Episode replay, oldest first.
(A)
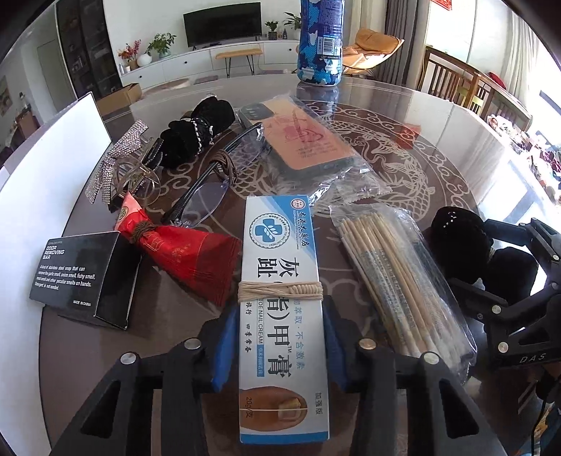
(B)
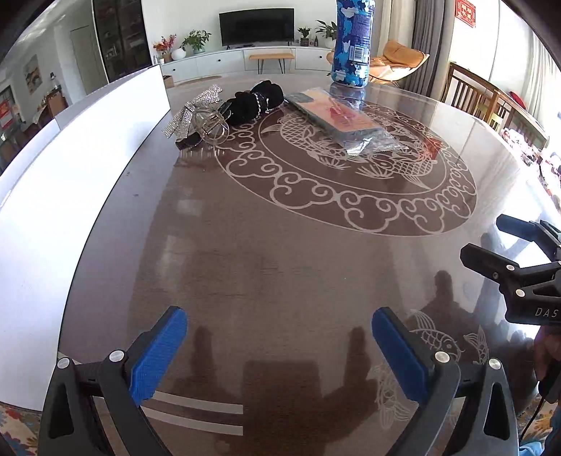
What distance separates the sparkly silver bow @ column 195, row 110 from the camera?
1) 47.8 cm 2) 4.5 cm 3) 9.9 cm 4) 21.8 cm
4
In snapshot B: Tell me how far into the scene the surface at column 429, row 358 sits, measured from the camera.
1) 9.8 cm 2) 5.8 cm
2
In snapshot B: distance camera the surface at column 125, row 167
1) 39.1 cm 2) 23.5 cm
2
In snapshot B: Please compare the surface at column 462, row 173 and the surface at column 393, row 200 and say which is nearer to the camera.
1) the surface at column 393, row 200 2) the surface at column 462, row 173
1
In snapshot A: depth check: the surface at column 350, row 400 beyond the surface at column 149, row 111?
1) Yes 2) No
2
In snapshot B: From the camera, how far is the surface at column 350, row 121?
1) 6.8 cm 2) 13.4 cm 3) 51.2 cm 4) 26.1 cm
4
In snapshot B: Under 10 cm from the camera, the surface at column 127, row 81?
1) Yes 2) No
2
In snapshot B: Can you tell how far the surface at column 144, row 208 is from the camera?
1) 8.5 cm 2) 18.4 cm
2
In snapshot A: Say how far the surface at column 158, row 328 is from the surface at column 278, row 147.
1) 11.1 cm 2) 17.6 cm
2
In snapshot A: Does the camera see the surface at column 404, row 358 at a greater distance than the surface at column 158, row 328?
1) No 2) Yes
1
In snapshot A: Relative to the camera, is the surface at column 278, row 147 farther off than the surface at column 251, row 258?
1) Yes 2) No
1
